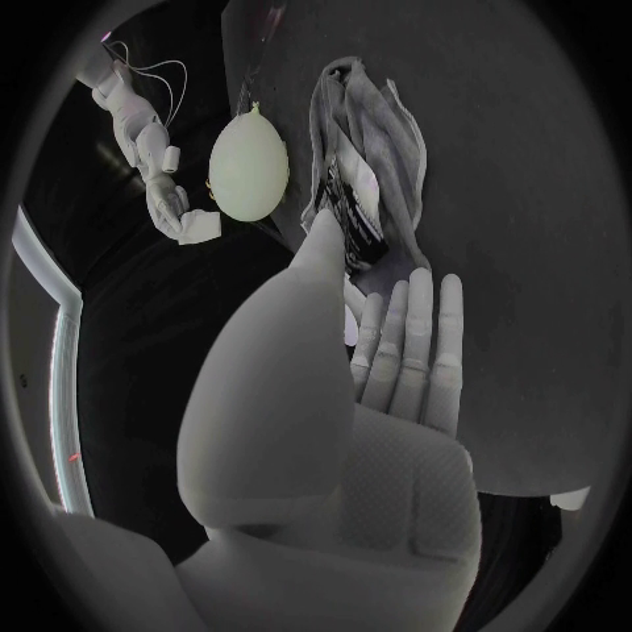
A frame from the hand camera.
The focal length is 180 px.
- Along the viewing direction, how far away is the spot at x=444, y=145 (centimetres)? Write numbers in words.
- nine centimetres
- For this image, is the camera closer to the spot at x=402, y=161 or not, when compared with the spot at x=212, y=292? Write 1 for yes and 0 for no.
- 1
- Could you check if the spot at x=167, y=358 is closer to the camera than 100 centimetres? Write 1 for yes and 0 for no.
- 1
